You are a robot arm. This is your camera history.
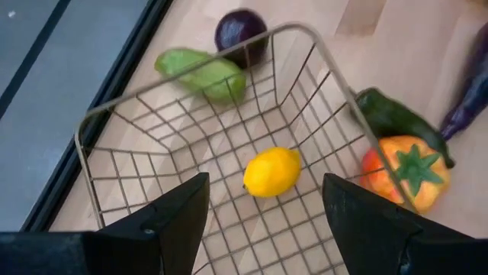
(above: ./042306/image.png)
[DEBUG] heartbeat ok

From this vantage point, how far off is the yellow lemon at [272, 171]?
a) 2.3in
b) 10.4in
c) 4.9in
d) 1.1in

b) 10.4in

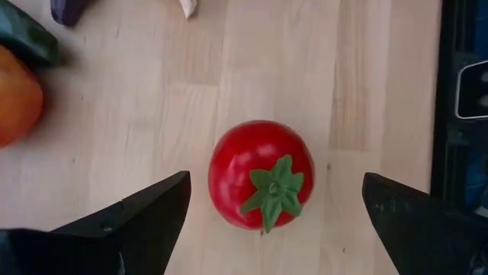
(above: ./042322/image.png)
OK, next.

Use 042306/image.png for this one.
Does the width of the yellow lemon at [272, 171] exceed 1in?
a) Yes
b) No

a) Yes

